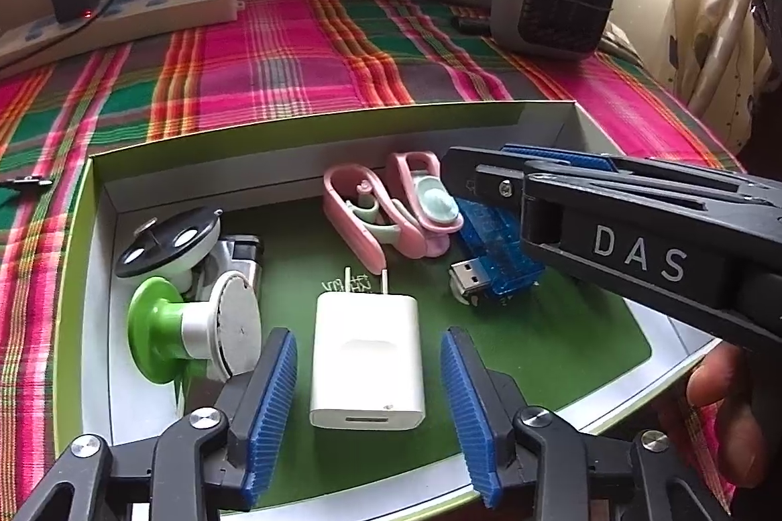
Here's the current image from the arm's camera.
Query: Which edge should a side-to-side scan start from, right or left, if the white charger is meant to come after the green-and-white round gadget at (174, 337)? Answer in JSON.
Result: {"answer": "left"}
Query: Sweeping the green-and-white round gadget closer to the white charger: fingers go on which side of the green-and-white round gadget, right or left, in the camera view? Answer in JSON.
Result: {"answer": "left"}
